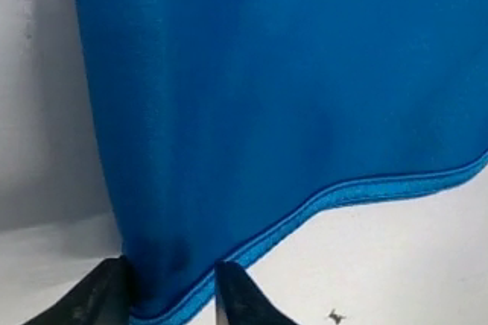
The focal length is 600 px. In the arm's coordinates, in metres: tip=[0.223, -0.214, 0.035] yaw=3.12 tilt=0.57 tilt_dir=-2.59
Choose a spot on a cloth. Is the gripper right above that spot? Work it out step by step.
Cloth: pixel (327, 18)
Where the gripper would land: (148, 241)
Error right in the image ≈ 0.063 m
Error up in the image ≈ 0.047 m
Image right, in the arm's axes = (cos(yaw), sin(yaw)) = (cos(3.12), sin(3.12)) = (-1.000, 0.022)
Image up, in the arm's axes = (-sin(yaw), cos(yaw)) = (-0.022, -1.000)
Move = error right × image right + error up × image up = 0.063 × (-1.000, 0.022) + 0.047 × (-0.022, -1.000) = (-0.064, -0.046) m
Target = tip + move = (0.223, -0.214) + (-0.064, -0.046) = (0.159, -0.260) m
Length of the move = √((-0.064)² + (-0.046)²) = 0.079 m
Lined up (within 0.02 m)? 0.079 ≥ 0.02, so no
